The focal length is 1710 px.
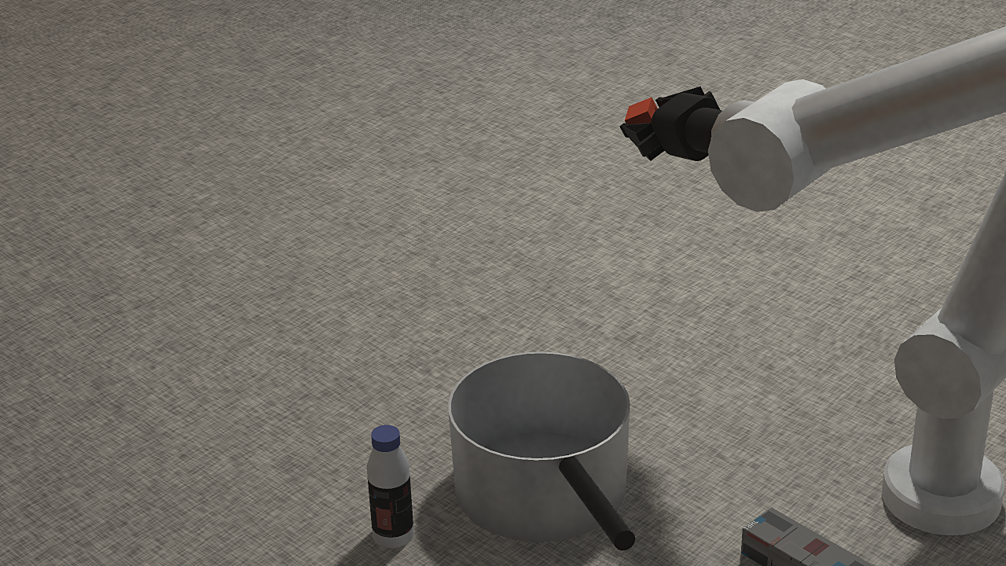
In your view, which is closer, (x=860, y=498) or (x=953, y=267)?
(x=860, y=498)

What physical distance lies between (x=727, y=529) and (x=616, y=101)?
1055mm

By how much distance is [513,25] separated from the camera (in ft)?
9.93

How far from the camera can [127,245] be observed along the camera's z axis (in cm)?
241.5

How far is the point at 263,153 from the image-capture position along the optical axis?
2.64 m

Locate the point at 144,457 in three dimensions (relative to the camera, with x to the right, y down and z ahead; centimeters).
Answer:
(-42.0, 20.4, 200.4)

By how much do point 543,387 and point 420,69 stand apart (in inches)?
40.68

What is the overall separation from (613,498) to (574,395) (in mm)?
151

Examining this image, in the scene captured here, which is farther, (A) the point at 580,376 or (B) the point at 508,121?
(B) the point at 508,121

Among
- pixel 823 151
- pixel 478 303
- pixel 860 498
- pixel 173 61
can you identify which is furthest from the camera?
pixel 173 61

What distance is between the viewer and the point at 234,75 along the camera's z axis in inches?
113.46

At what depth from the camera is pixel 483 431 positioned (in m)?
1.99

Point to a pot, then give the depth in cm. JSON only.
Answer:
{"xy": [541, 425], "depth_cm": 201.4}

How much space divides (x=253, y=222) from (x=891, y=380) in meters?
0.94

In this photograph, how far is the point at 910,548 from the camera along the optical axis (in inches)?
72.26

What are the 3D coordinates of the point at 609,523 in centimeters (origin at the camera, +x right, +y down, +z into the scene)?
(10.4, 23.5, 166.9)

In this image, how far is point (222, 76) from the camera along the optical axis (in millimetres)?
2878

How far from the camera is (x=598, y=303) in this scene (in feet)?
7.41
